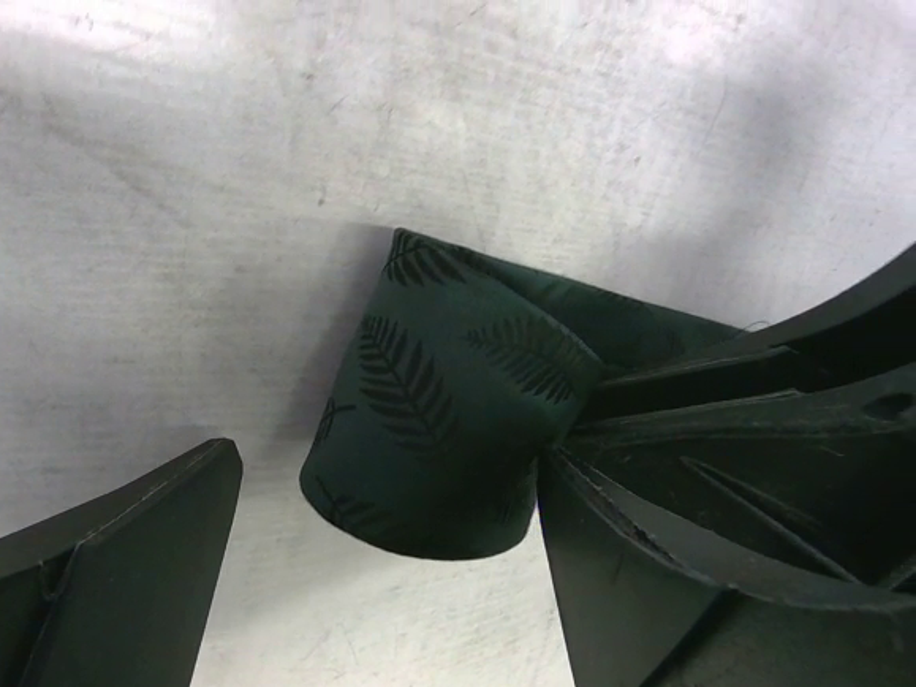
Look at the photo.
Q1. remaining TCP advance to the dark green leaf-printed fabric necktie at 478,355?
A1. 1.0cm.

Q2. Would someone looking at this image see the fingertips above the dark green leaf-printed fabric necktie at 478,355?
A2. No.

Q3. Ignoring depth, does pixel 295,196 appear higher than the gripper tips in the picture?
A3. Yes.

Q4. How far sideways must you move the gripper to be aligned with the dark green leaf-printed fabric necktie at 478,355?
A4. 2.1cm to the right.

